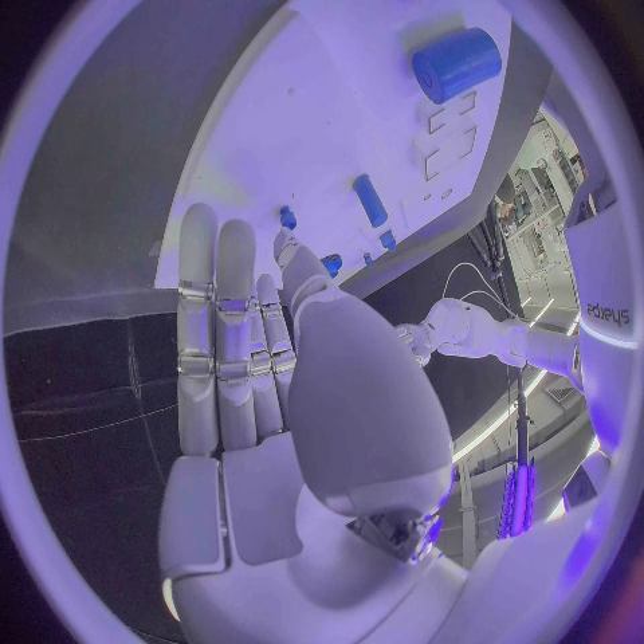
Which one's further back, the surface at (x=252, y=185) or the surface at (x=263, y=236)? surface at (x=263, y=236)
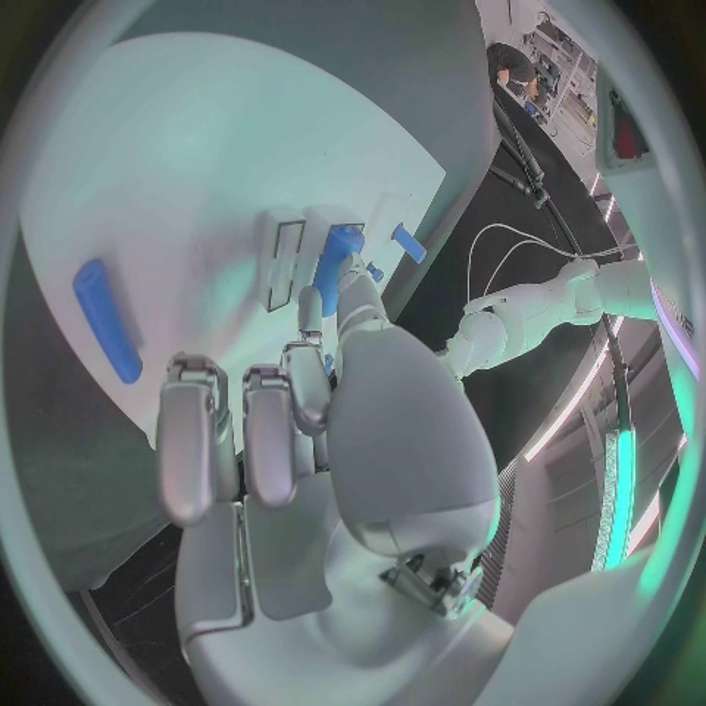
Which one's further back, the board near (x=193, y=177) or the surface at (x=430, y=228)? surface at (x=430, y=228)
